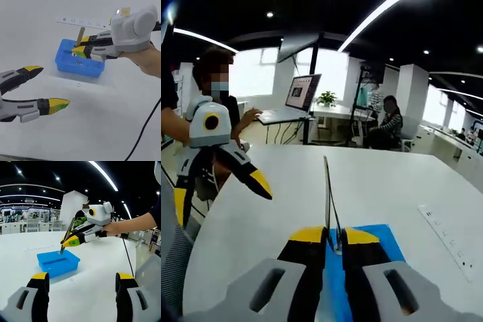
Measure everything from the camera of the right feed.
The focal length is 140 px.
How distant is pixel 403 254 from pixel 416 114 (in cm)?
442.2

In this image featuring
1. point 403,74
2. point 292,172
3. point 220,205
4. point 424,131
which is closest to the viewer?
point 220,205

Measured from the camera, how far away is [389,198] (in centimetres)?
36.9

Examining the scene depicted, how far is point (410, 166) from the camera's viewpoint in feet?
1.93

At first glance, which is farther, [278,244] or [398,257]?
[278,244]

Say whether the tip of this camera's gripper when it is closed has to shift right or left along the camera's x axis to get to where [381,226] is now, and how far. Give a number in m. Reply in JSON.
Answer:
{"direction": "right", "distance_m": 0.090}

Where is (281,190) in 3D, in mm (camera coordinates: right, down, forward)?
(-111, 78, 367)

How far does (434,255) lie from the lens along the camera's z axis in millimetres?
181

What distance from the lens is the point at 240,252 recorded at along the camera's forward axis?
0.612 ft

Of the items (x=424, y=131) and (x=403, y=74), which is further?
(x=403, y=74)

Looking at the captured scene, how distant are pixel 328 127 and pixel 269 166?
2904mm

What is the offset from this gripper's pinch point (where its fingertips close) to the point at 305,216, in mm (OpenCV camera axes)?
(-53, 59, 172)

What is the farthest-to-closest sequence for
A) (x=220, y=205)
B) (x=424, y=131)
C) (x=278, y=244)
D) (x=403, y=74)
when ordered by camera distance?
(x=403, y=74), (x=424, y=131), (x=220, y=205), (x=278, y=244)

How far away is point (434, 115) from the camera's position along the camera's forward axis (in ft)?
12.45

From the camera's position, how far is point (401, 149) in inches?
72.57

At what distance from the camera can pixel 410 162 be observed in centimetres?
63.1

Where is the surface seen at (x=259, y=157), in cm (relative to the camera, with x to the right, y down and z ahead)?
(-24.5, -1.5, 52.1)

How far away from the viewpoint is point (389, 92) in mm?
3883

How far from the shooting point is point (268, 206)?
12.14 inches

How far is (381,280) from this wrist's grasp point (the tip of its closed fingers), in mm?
85

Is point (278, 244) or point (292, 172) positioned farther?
point (292, 172)

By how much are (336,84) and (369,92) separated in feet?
8.60

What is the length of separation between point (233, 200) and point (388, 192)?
1.465 ft

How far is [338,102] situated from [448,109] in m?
4.57

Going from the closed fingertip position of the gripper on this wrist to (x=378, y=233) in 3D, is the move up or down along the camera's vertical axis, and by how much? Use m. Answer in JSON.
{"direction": "down", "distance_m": 0.072}

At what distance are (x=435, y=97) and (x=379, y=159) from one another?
534.7cm

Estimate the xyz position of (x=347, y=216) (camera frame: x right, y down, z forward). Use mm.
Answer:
(58, 129, 304)
